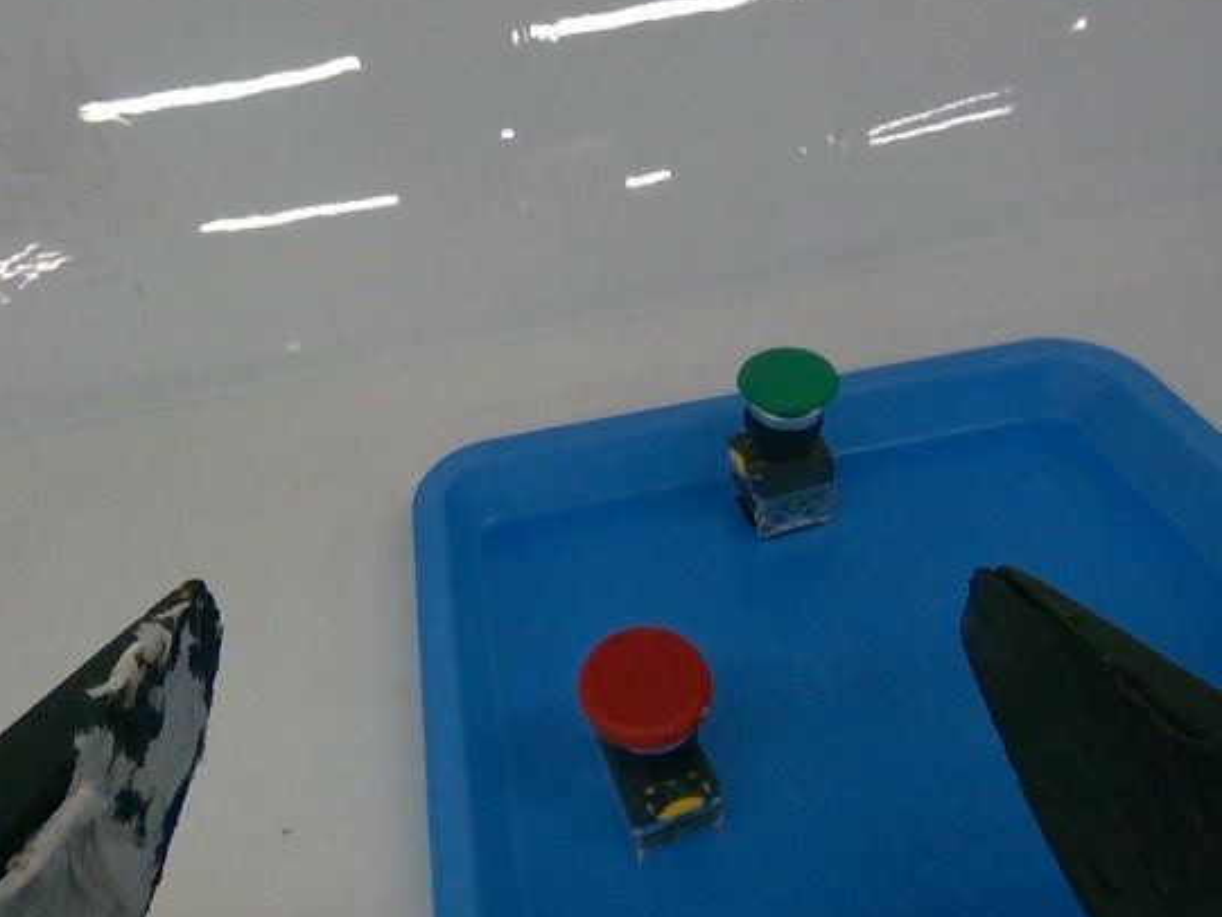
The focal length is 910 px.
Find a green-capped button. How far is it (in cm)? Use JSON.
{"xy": [787, 382], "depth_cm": 35.6}
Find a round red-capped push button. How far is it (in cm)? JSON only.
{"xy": [647, 687], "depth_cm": 26.1}
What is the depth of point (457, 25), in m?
0.50
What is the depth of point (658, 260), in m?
0.55
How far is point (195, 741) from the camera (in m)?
0.09
